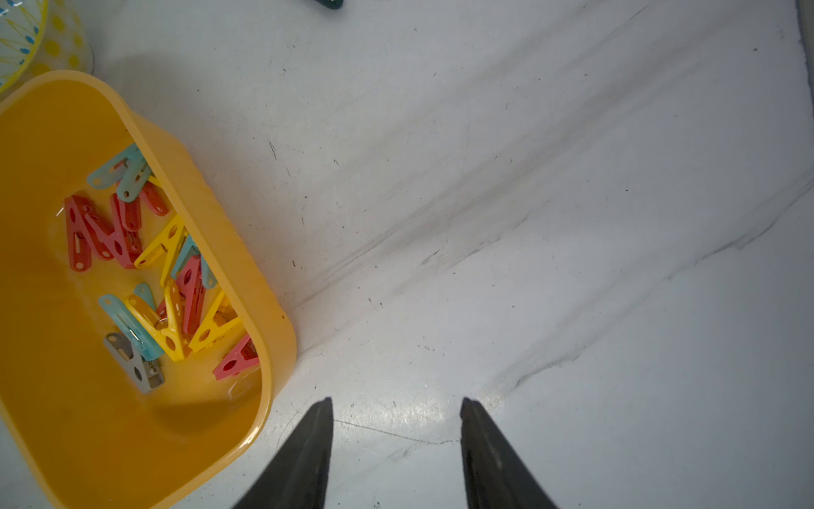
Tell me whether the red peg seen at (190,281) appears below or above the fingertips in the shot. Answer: Above.
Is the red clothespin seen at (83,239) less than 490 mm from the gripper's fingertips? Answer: Yes.
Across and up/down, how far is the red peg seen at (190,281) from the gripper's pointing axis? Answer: 159 mm left, 26 mm down.
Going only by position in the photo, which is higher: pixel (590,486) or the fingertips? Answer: The fingertips.
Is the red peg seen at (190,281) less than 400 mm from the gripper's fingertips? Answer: Yes.
